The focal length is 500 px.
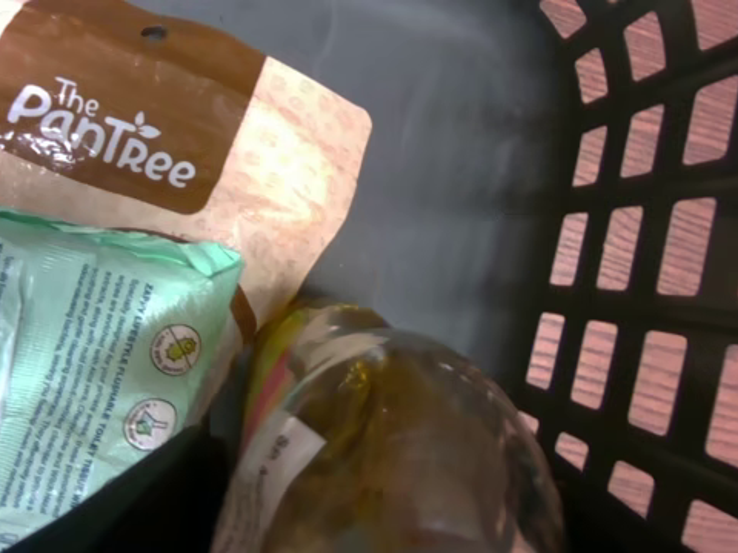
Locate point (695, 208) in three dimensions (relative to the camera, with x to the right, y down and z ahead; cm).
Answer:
(8.5, -1.8, 13.1)

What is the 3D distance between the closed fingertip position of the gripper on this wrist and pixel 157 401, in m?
0.055

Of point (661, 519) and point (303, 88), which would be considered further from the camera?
point (303, 88)

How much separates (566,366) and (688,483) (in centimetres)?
5.1

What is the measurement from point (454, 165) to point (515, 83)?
4.0 centimetres

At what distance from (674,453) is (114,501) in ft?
0.397

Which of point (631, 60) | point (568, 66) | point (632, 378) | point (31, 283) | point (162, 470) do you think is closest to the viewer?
point (162, 470)

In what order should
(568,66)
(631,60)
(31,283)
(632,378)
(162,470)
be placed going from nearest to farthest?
1. (162,470)
2. (31,283)
3. (632,378)
4. (631,60)
5. (568,66)

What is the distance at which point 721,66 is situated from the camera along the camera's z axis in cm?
13.1

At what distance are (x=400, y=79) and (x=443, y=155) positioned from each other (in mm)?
32

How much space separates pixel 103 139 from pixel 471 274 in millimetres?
132

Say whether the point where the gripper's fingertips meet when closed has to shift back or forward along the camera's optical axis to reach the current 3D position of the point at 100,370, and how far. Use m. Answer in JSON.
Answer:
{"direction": "forward", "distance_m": 0.022}

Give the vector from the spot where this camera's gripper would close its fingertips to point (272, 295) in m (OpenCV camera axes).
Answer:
(-0.029, -0.027, 0.069)

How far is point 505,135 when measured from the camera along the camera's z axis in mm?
192

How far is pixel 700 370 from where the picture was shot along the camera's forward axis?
0.119 m

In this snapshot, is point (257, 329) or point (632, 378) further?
point (257, 329)

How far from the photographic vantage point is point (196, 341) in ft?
0.412

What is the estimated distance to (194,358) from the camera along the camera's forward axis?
0.410 feet

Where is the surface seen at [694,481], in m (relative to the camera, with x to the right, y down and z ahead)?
(0.074, 0.047, 0.114)

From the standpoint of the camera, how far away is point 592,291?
159mm

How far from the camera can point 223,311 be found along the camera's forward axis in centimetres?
13.3

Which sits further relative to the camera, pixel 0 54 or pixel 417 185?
pixel 417 185

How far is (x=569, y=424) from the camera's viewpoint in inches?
6.06

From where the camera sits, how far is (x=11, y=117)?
13.6cm

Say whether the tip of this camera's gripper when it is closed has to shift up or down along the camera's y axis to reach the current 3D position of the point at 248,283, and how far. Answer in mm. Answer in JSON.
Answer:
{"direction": "up", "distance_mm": 32}

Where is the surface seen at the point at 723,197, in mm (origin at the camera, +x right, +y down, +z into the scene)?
(87, -20, 124)

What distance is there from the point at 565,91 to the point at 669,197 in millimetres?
66
